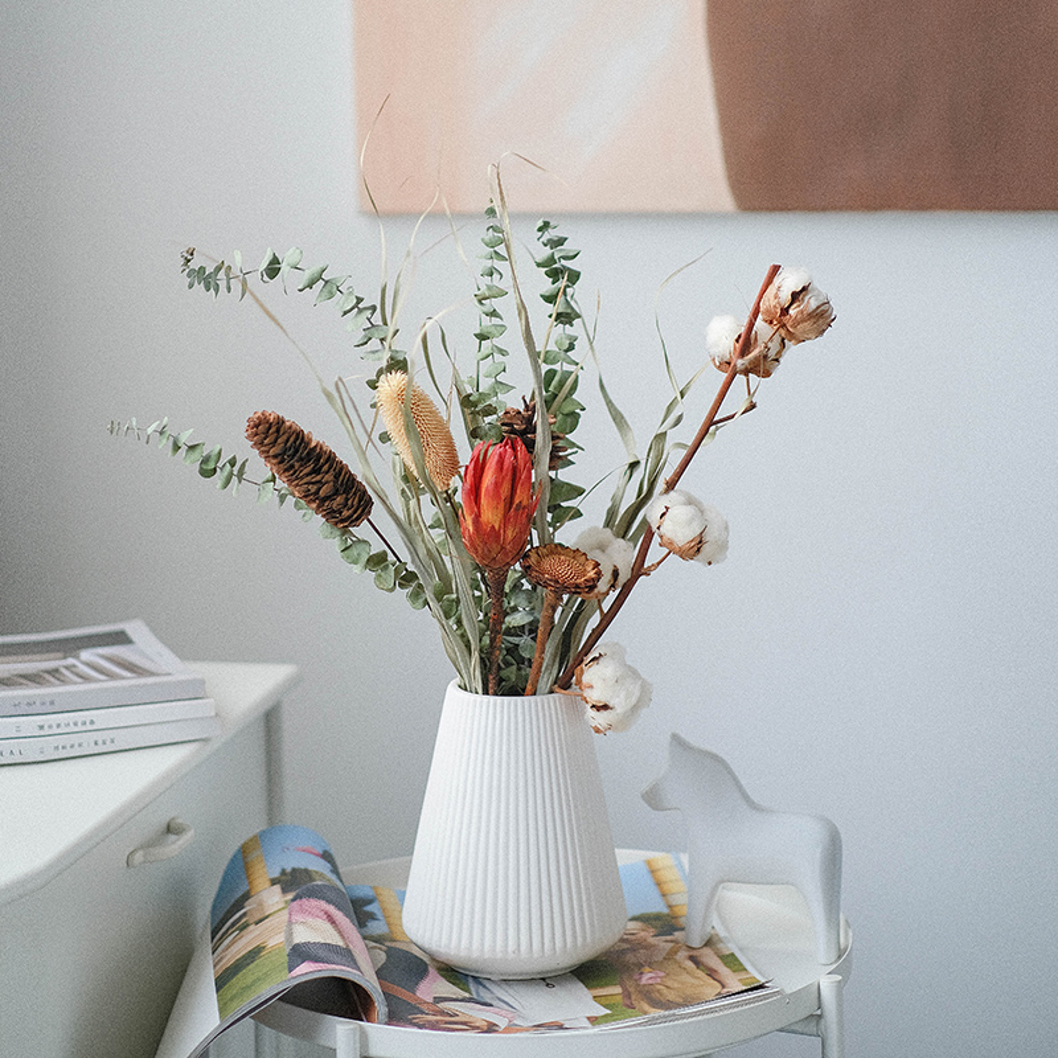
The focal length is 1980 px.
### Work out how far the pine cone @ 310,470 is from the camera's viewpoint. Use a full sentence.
Measured from the camera, the pine cone @ 310,470 is 1.37 m away.

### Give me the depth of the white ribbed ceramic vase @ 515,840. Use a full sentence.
From where the picture was taken, the white ribbed ceramic vase @ 515,840 is about 1.41 m away.

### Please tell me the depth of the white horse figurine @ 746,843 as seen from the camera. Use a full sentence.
The distance between the lens and the white horse figurine @ 746,843 is 1.48 m.

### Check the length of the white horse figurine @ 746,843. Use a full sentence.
Tip to tip, the white horse figurine @ 746,843 measures about 0.17 m.

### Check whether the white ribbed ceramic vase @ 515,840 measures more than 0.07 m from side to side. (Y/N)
Y.

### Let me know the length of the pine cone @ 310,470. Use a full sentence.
The length of the pine cone @ 310,470 is about 0.11 m.

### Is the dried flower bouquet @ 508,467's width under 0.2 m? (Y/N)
N.

